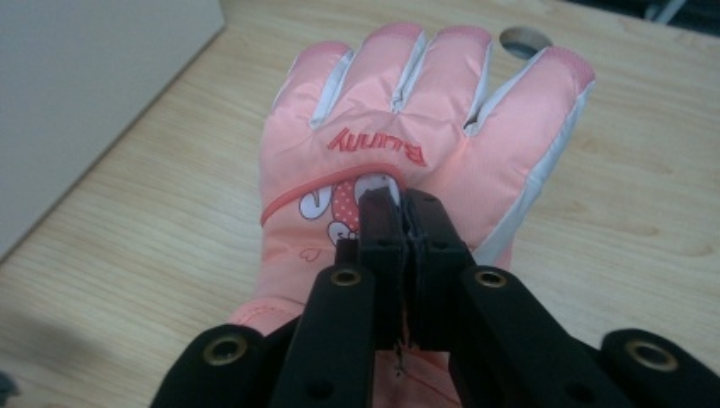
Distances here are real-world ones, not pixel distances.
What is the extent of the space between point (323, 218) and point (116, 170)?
7.82 inches

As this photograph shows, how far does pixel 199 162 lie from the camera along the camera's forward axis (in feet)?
0.84

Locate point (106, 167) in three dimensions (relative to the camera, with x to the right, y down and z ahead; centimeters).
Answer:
(-17.3, -2.6, 25.2)

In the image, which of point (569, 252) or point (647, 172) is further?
point (647, 172)

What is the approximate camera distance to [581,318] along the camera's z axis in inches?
8.33

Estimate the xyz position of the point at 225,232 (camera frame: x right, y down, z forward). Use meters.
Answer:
(-0.084, 0.017, 0.231)

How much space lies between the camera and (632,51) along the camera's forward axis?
0.34 m

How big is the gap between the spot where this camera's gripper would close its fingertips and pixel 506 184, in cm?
4.5

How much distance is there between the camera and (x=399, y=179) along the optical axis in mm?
122

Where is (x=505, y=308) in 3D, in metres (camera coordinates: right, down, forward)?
(0.025, 0.018, 0.063)

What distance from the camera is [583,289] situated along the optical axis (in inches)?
8.68

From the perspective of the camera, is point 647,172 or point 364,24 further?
point 364,24

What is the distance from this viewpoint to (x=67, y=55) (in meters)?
0.21

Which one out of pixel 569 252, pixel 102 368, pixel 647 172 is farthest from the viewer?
pixel 647 172

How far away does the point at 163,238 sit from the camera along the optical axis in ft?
0.74

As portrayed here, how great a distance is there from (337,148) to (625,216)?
0.733 ft

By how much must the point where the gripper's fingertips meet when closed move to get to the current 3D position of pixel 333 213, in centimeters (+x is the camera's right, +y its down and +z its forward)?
(-1.7, -0.5, 1.4)

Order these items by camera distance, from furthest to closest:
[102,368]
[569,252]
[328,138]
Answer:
[569,252] → [102,368] → [328,138]

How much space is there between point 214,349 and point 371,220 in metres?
0.05

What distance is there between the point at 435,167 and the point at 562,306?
14.6 cm

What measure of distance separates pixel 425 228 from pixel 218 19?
32.0 centimetres

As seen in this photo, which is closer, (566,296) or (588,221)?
(566,296)

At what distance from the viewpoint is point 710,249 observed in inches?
9.33

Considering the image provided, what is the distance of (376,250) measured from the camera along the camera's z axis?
8.0cm

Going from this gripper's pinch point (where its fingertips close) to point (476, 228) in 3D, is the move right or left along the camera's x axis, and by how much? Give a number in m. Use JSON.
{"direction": "right", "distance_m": 0.031}

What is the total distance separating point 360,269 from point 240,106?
0.25m

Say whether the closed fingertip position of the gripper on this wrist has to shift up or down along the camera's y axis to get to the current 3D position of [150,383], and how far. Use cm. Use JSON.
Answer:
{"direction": "down", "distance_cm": 8.3}
